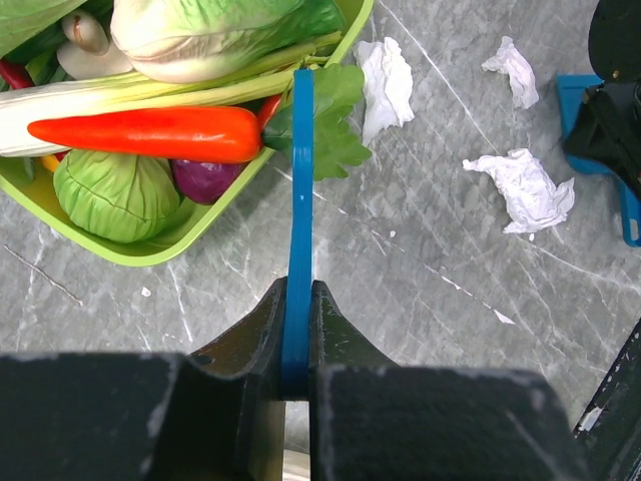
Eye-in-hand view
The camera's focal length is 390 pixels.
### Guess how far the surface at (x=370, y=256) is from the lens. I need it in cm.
Roughly 39.8 cm from the viewpoint.

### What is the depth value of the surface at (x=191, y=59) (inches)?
About 12.1 in.

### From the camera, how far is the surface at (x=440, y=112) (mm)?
Maybe 409 mm.

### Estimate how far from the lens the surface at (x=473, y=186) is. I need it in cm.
40.2 cm from the camera.

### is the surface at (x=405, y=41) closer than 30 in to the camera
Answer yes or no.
yes

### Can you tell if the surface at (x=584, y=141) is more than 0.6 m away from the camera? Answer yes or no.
no

